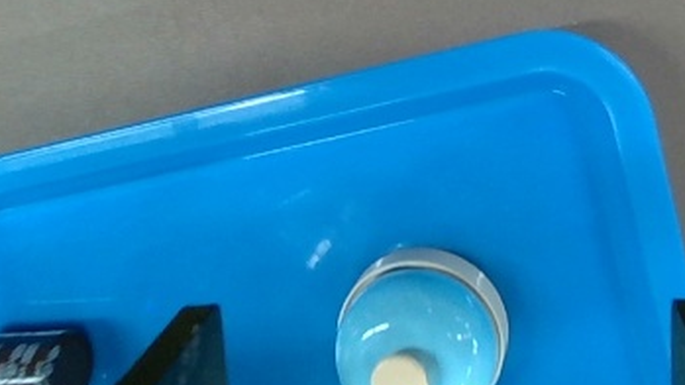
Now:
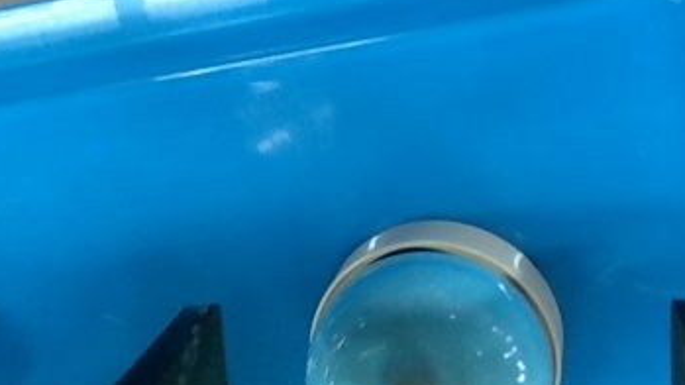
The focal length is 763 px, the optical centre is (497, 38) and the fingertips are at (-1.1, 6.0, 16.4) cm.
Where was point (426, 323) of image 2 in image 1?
[411, 315]
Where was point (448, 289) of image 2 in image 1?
[426, 293]
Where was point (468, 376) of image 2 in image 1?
[438, 348]
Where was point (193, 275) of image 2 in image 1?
[257, 291]
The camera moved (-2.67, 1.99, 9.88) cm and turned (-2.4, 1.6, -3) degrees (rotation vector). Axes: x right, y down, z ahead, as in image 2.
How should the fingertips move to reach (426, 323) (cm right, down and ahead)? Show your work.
Match in image 1: (411, 315)
Lens distortion: small
With the camera's turn undone = (411, 315) rotated by (2.4, -1.6, 3) degrees = (377, 275)
Shift in x = 377 - 426 = -49 px
Pixels from centre = 377 - 497 = -120 px
Depth = (focal length * move right - pixels from centre * move ahead) / shift = (763 * (-2.67) - (-120) * 9.88) / (-49) = (-2037.21 - (-1185.6)) / (-49) = -851.61 / (-49) = 17.4 cm
Right of the camera = (x - centre x) * depth / focal length = (426 - 497) * 17.4 / 763 = -1.6 cm
Down from the camera = (y - centre y) * depth / focal length = (323 - 38) * 17.4 / 763 = 6.5 cm
Offset = (right, down, depth) - fingertips = (-1.6, 6.5, 17.4) - (-1.1, 6.0, 16.4) = (-0.5, 0.5, 1.0) cm
Between the fingers? maybe
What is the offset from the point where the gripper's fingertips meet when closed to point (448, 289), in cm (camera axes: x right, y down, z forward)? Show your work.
Match in image 1: (426, 293)
Lens distortion: small
With the camera's turn undone = (426, 293) rotated by (2.4, -1.6, 3) degrees = (393, 254)
Shift in x = 393 - 448 = -55 px
Pixels from centre = 393 - 497 = -104 px
Depth = (focal length * move right - pixels from centre * move ahead) / shift = (763 * (-2.67) - (-104) * 9.88) / (-55) = (-2037.21 - (-1027.52)) / (-55) = -1009.69 / (-55) = 18.4 cm
Right of the camera = (x - centre x) * depth / focal length = (448 - 497) * 18.4 / 763 = -1.2 cm
Down from the camera = (y - centre y) * depth / focal length = (289 - 38) * 18.4 / 763 = 6.1 cm
Offset = (right, down, depth) - fingertips = (-1.2, 6.1, 18.4) - (-1.1, 6.0, 16.4) = (-0.1, 0.1, 2.0) cm
Between the fingers? no
